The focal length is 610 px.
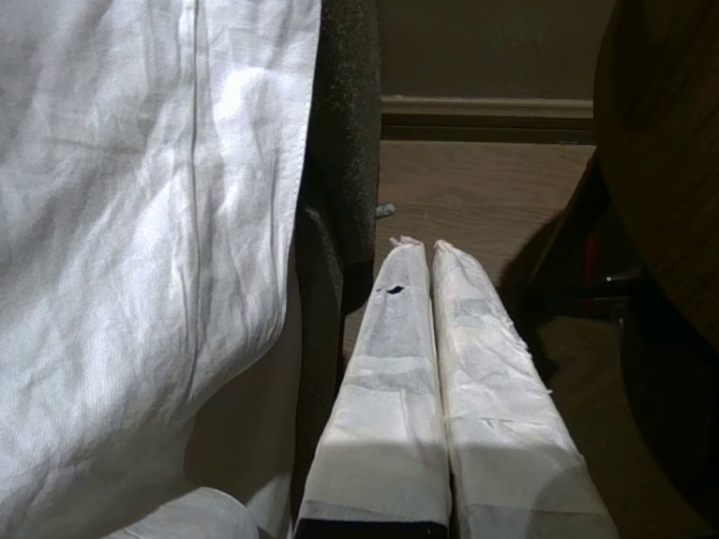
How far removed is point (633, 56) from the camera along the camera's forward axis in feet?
0.878

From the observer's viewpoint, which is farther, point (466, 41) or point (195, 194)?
point (466, 41)

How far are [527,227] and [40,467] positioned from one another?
757mm

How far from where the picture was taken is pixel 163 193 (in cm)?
17.0

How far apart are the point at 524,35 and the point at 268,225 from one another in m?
0.622

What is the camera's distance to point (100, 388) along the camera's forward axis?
14.2 centimetres

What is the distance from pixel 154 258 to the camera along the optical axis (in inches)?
6.41

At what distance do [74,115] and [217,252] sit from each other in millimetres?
52

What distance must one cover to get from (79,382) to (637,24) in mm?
256

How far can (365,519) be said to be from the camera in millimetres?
70

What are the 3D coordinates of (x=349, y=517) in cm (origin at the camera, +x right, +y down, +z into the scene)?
(-0.1, 2.9, 7.0)

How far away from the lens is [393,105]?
835 millimetres

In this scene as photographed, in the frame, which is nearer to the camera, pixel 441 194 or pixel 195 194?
pixel 195 194

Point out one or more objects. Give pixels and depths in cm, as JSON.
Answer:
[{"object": "white bedding", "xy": [12, 227], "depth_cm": 13.5}]

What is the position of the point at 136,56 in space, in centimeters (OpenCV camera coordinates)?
(-6.0, -5.8, 16.9)

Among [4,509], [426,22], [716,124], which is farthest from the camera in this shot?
[426,22]

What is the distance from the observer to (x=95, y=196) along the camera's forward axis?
15.4 centimetres

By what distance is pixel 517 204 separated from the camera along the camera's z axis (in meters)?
0.827
